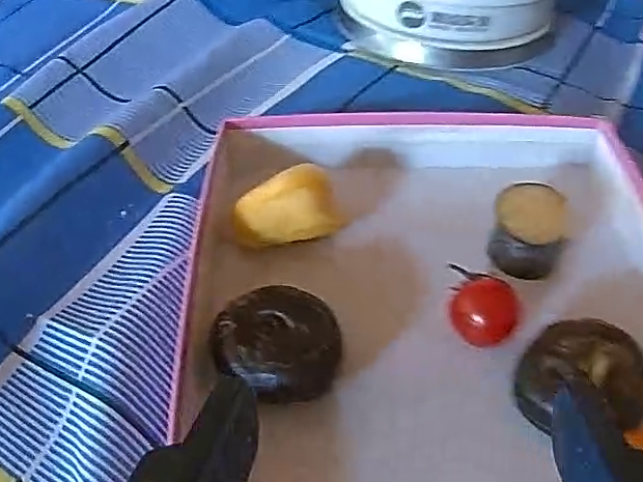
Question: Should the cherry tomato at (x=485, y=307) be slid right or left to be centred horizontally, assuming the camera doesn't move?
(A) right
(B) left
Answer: (B)

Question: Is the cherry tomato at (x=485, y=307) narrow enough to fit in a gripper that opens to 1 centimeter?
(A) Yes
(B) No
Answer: (B)

